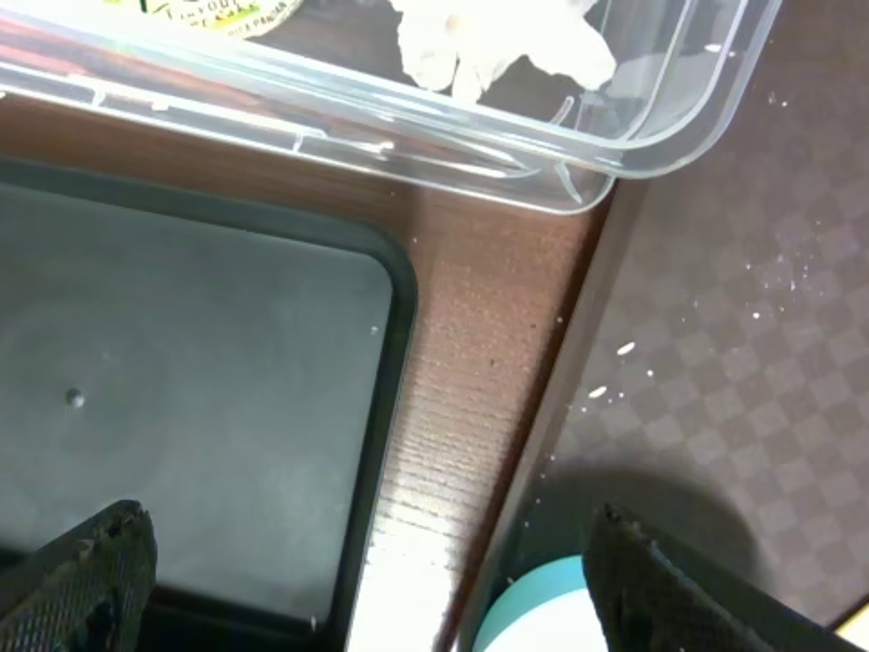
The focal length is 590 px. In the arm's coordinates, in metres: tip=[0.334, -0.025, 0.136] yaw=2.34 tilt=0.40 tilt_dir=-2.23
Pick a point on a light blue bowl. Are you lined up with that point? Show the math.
Light blue bowl: at (556, 578)
Spot straight below the gripper: (385, 389)
Gap right in the image ≈ 0.064 m
Gap up in the image ≈ -0.065 m
Image right, in the arm's axes = (cos(yaw), sin(yaw)) = (cos(2.34), sin(2.34)) = (-0.696, 0.718)
Image up, in the arm's axes = (-sin(yaw), cos(yaw)) = (-0.718, -0.696)
Move = gap right × image right + gap up × image up = 0.064 × (-0.696, 0.718) + (-0.065) × (-0.718, -0.696) = (0.002, 0.091) m
New position = tip + move = (0.334, -0.025) + (0.002, 0.091) = (0.336, 0.066) m
Length of the move = √(0.002² + 0.091²) = 0.091 m
Lined up (within 0.02 m)? 0.091 ≥ 0.02, so no
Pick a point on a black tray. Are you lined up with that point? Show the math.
Black tray: at (85, 341)
Spot straight below the gripper: (385, 389)
Gap right in the image ≈ -0.127 m
Gap up in the image ≈ 0.017 m
Image right, in the arm's axes = (cos(yaw), sin(yaw)) = (cos(2.34), sin(2.34)) = (-0.696, 0.718)
Image up, in the arm's axes = (-sin(yaw), cos(yaw)) = (-0.718, -0.696)
Move = gap right × image right + gap up × image up = -0.127 × (-0.696, 0.718) + 0.017 × (-0.718, -0.696) = (0.076, -0.103) m
New position = tip + move = (0.334, -0.025) + (0.076, -0.103) = (0.410, -0.128) m
Length of the move = √(0.076² + (-0.103)²) = 0.128 m
Lined up (within 0.02 m)? 0.128 ≥ 0.02, so no
